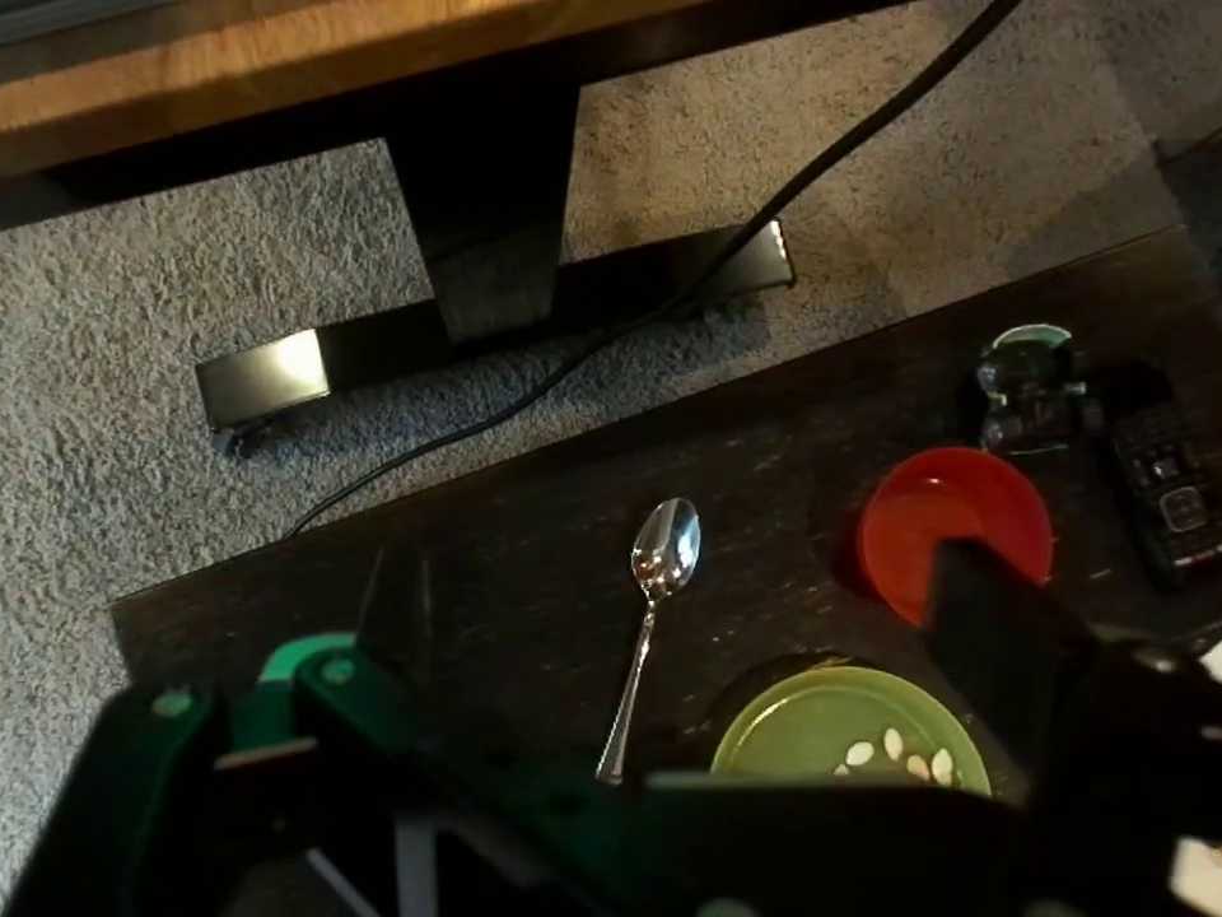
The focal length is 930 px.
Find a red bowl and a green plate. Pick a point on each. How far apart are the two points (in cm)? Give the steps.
Red bowl: at (954, 494), depth: about 61.6 cm
Green plate: at (824, 711), depth: about 62.1 cm
Gap across the image: about 16.7 cm
Depth gap = 62.1 - 61.6 = 0.5 cm
Straight-line distance = sqrt(gap across the image^2 + depth gap^2) = sqrt(16.7^2 + 0.5^2) = 16.7 cm
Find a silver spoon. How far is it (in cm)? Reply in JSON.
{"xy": [666, 549], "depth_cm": 62.8}
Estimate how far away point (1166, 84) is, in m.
1.083
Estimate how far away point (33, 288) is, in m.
1.104
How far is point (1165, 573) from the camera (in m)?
0.609
